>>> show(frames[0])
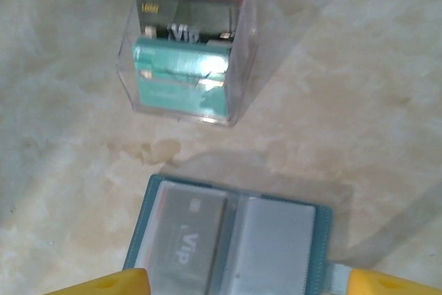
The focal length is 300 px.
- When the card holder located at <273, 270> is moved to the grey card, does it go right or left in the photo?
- Left.
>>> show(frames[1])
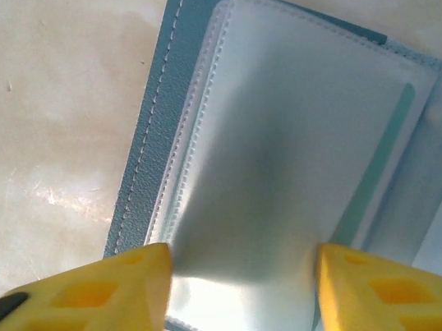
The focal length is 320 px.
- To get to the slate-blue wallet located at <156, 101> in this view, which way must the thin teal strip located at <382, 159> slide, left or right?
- Left.
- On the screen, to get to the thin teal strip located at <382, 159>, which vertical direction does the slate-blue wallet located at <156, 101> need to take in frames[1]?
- Down.
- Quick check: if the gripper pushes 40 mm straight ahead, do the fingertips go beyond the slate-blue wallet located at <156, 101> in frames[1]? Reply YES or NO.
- YES.
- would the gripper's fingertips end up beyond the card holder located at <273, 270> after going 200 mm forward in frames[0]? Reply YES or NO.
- YES.
